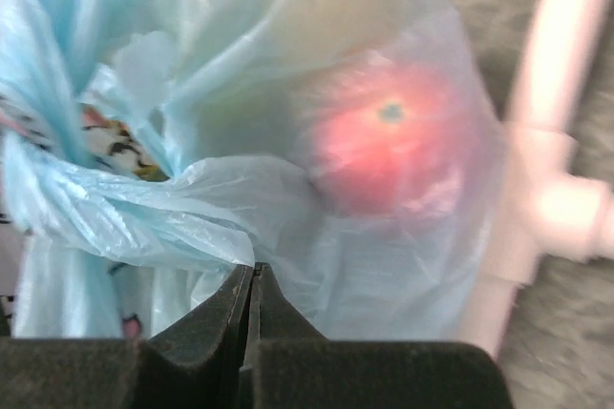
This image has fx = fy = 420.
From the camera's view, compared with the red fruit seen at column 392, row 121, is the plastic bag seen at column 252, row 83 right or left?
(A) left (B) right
A
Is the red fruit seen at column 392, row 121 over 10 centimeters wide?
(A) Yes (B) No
B
